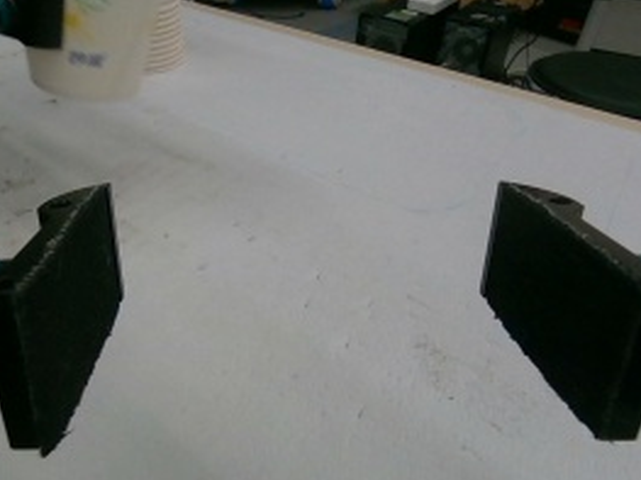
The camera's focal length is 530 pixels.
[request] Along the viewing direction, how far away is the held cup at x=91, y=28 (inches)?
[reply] 8.7 inches
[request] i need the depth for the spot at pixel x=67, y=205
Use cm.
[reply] 9.2 centimetres
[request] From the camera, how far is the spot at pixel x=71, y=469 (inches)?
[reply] 6.7 inches
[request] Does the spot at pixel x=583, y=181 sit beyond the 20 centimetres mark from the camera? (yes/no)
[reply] yes
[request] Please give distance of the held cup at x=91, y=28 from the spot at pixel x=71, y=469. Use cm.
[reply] 17.8 centimetres
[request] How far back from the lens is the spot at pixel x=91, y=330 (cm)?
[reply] 9.2 centimetres
